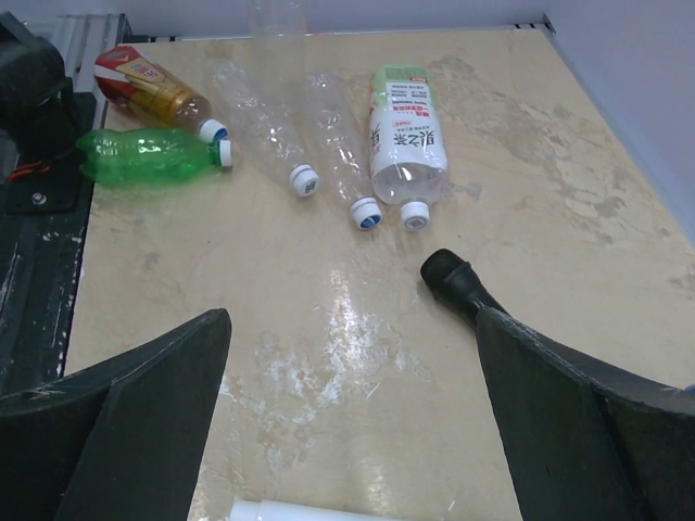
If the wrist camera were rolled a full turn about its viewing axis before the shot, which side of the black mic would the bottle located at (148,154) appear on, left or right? left
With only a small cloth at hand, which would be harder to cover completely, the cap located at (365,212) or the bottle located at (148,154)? the bottle
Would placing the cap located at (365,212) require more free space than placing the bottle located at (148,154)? no
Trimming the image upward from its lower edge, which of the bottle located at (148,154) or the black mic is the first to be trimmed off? the black mic
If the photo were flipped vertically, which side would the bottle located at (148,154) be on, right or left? left
